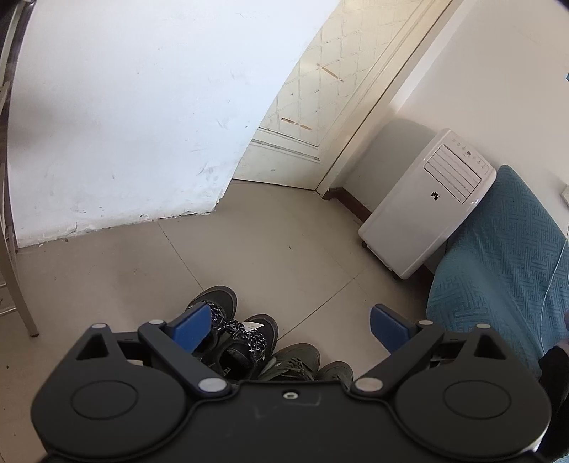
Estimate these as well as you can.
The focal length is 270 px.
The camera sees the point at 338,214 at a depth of 58.9 in.
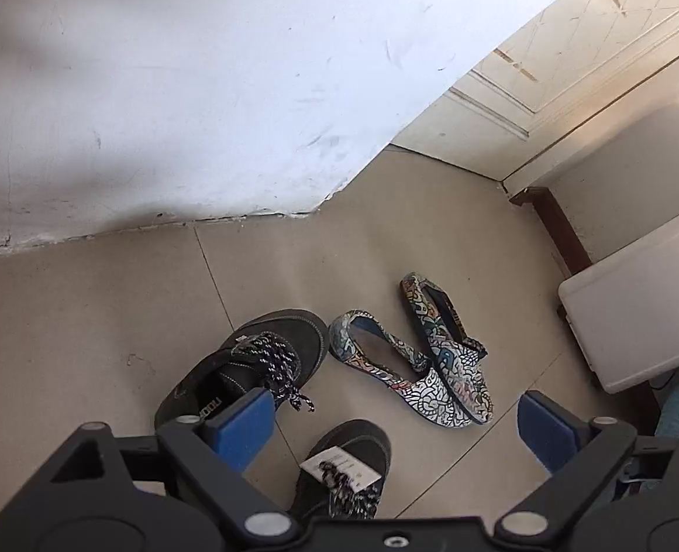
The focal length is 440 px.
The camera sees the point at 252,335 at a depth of 17.4 in.
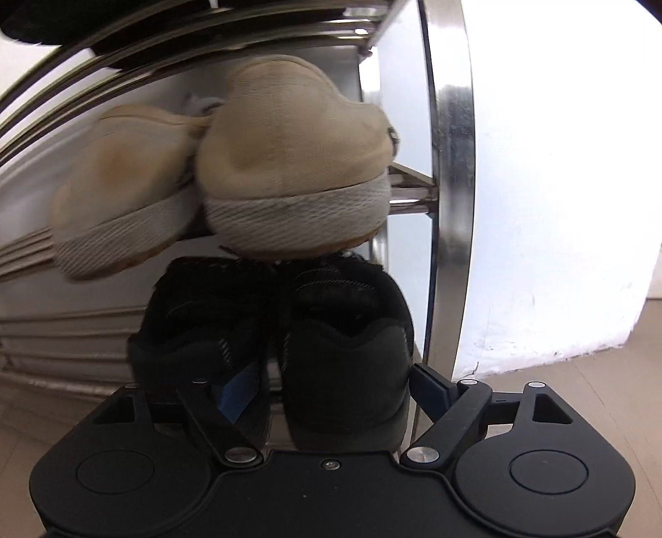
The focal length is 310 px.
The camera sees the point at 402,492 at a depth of 1.8 in.
